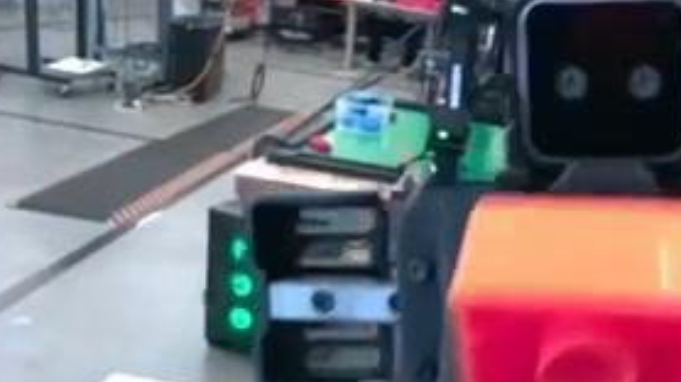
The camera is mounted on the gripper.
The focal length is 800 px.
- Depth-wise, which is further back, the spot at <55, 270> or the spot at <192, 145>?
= spot at <192, 145>
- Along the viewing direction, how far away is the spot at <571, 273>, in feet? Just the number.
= 0.3
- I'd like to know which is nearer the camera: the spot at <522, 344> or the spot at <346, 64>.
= spot at <522, 344>
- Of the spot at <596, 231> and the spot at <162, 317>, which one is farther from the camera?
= spot at <162, 317>
